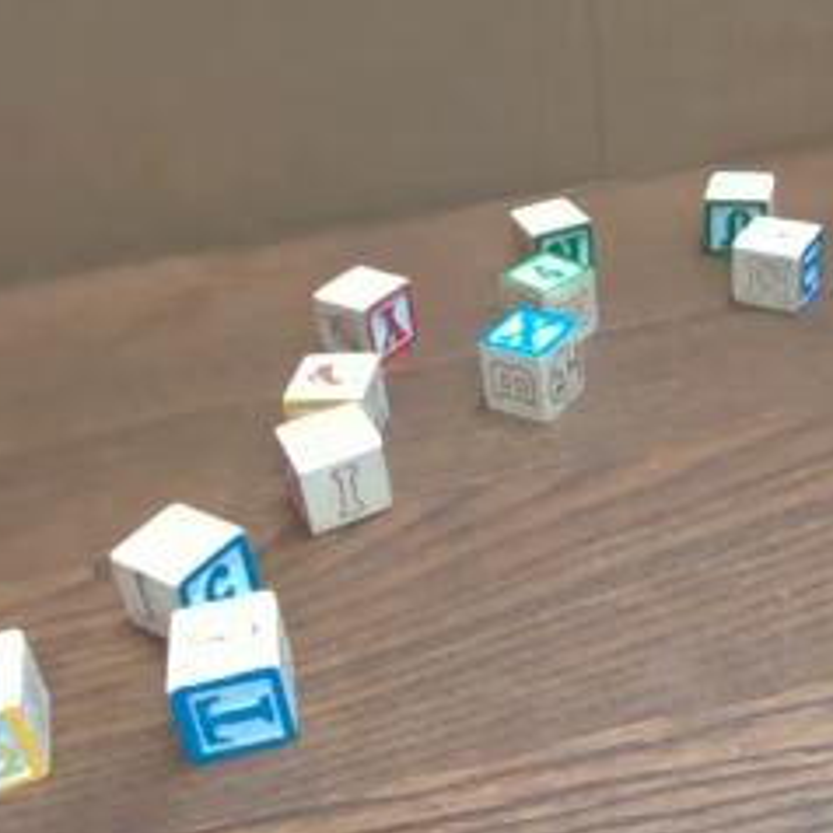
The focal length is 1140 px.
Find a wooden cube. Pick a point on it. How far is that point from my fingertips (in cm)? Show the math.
Where the fingertips would meet: at (496, 719), depth ≈ 9.5 cm
Wooden cube: at (180, 561), depth ≈ 34.0 cm
Ahead = object depth - fingertip depth = 34.0 - 9.5 = 24.5 cm
Right of the fingertips ≈ -9.7 cm
Down from the fingertips ≈ 3.9 cm
Distance = √(ahead² + right² + down²) = √(24.5² + (-9.7)² + 3.9²) = 26.6 cm
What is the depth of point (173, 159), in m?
0.610
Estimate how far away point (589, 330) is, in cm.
49.4
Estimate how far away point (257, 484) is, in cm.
42.3
